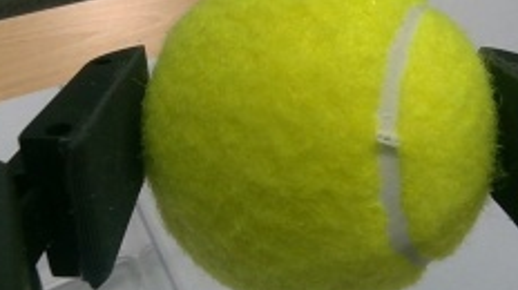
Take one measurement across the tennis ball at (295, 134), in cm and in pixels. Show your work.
Actual size ≈ 6.7 cm
Endpoints: (144, 134), (494, 134)
Size in the image = 494 − 144 = 350 px
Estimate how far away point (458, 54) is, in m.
0.087
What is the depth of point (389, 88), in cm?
7.8
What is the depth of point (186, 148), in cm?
8.6
